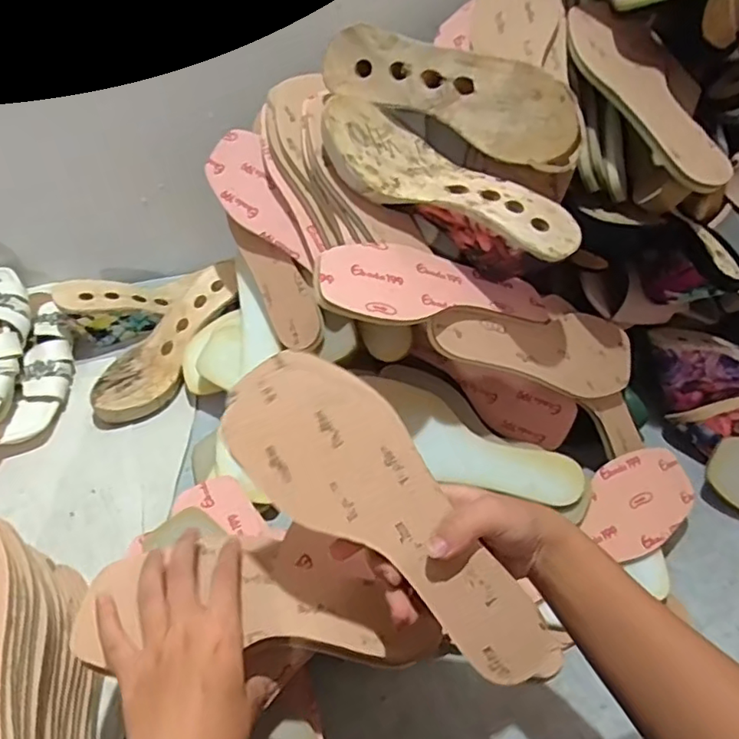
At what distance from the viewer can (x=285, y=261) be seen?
23.80 inches

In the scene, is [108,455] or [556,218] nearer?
[556,218]

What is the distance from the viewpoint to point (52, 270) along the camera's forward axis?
0.80 meters

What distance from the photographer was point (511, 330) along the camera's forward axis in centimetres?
54.9

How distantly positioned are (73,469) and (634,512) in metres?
0.58

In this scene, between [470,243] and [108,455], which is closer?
[470,243]

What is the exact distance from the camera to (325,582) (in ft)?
1.38

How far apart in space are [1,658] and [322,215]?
43.0cm

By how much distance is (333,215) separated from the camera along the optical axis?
56.1cm

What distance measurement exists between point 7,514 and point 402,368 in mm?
419

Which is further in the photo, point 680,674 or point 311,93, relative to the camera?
point 311,93

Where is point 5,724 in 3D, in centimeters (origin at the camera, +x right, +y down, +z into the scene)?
(-20.9, 20.4, 33.7)

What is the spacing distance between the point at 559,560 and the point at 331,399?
0.18 m

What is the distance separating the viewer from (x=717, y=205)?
0.64 meters

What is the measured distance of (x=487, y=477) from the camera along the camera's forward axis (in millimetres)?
568

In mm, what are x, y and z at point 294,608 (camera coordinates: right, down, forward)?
(-52, 166, 408)

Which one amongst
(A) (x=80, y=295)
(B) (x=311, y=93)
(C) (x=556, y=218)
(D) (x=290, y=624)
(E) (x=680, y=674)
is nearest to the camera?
(E) (x=680, y=674)

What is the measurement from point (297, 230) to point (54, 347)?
334mm

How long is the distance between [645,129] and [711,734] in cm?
46.0

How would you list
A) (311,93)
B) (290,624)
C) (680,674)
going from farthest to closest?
(311,93), (290,624), (680,674)

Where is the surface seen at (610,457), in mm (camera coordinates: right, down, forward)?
(255, 93, 621)

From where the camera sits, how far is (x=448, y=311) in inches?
20.41

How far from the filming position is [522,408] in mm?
611
